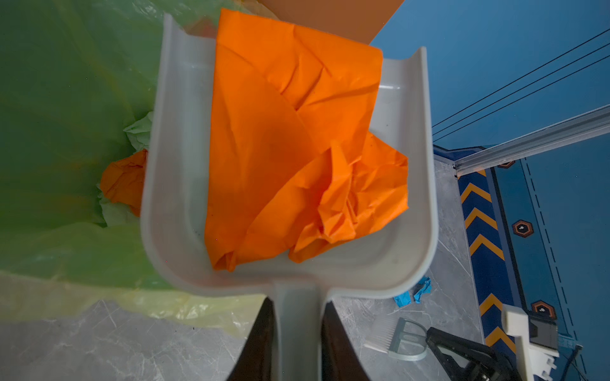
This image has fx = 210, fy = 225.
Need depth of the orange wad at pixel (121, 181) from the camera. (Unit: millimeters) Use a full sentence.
From where the picture was taken, the orange wad at pixel (121, 181) is about 262 millimeters away.
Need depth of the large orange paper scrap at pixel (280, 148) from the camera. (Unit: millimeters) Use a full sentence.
From where the picture was taken, the large orange paper scrap at pixel (280, 148) is about 95 millimeters away.
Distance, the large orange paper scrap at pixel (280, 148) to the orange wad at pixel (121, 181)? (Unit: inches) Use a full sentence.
In the real scene, the large orange paper scrap at pixel (280, 148) and the orange wad at pixel (121, 181) are separated by 10.5 inches, point to point.
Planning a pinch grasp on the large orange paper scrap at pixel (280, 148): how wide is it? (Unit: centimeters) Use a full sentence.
The real-world width of the large orange paper scrap at pixel (280, 148) is close to 8.7 centimeters.
